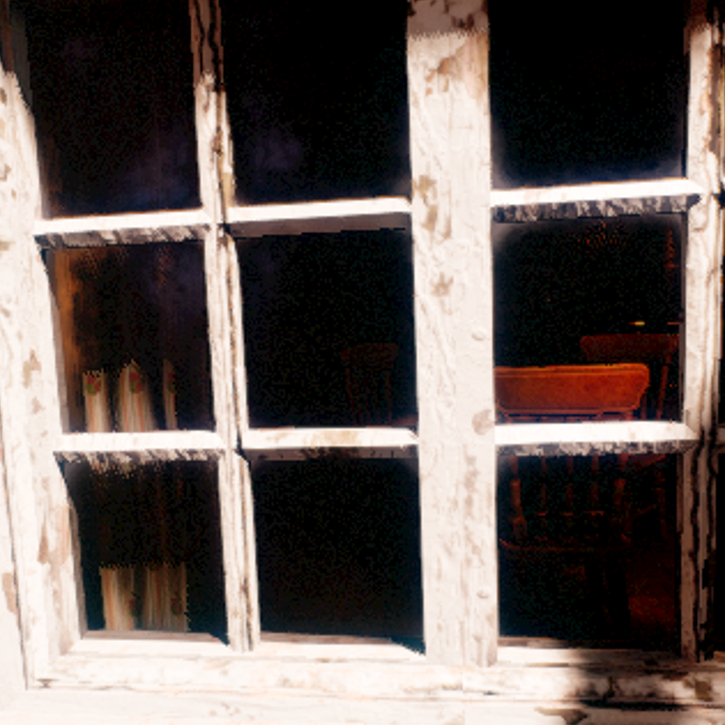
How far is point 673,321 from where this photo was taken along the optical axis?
35.8 feet

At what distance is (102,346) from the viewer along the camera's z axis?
1.22 metres

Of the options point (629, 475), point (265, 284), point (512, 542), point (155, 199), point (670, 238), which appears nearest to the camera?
point (155, 199)

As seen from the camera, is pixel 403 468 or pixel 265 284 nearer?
pixel 403 468

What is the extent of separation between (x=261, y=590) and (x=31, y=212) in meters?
3.05

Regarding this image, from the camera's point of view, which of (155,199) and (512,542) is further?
(512,542)

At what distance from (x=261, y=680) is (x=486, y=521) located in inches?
16.2

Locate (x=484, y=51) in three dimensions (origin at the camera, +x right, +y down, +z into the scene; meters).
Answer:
(0.16, -0.41, 1.02)

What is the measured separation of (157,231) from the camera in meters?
1.08

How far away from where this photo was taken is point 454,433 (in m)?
1.07

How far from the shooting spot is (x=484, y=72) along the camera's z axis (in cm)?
102

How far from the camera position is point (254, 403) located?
651cm

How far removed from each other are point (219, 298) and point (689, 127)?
2.24ft

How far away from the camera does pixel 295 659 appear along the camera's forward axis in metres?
1.11

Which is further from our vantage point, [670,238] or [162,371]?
[670,238]

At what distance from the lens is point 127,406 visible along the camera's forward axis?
4.02ft

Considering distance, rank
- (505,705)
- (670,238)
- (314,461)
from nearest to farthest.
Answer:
(505,705), (314,461), (670,238)

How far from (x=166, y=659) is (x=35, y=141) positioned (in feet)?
2.72

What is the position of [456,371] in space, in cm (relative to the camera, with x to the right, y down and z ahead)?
(13, 1, 106)

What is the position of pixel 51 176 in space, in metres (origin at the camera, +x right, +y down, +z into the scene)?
(-1.57, -0.93, 3.64)

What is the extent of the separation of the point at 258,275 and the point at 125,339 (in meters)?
6.51

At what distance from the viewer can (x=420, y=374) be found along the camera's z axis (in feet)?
3.48

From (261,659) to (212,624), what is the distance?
0.19 meters
